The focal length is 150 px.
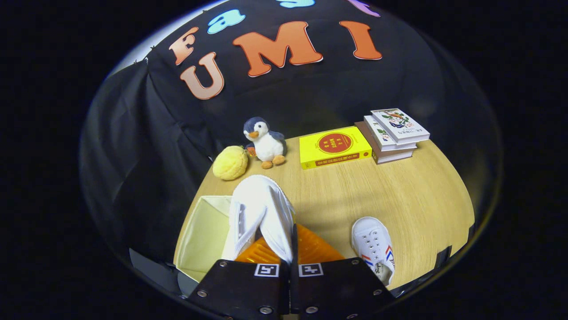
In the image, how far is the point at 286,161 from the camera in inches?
23.27

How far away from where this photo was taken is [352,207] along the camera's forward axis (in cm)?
35.8

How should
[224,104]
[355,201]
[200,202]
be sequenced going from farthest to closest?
[224,104]
[355,201]
[200,202]

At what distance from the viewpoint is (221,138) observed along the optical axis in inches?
36.69

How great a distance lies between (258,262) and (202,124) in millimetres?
1045

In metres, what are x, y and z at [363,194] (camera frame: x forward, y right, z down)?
(0.374, 0.215, 0.096)

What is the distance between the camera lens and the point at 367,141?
0.486 meters

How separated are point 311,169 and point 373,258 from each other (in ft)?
1.268

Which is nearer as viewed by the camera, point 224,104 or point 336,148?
point 336,148

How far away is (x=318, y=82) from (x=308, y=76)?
0.054m

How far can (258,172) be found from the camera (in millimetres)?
596

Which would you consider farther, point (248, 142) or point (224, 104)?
point (248, 142)

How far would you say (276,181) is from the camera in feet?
1.723

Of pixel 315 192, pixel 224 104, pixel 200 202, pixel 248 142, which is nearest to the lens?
pixel 200 202

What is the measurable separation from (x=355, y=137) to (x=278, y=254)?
1.794ft

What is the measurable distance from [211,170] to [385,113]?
94.9cm

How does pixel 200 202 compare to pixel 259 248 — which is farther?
pixel 200 202

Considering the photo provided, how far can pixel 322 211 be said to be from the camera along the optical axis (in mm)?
382

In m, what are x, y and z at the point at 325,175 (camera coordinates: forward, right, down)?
(0.475, 0.123, 0.037)

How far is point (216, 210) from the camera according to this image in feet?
1.177

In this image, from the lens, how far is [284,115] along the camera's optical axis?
721 millimetres

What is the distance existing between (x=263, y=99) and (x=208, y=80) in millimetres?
366

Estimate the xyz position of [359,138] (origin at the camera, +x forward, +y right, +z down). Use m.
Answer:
(0.505, 0.270, -0.118)
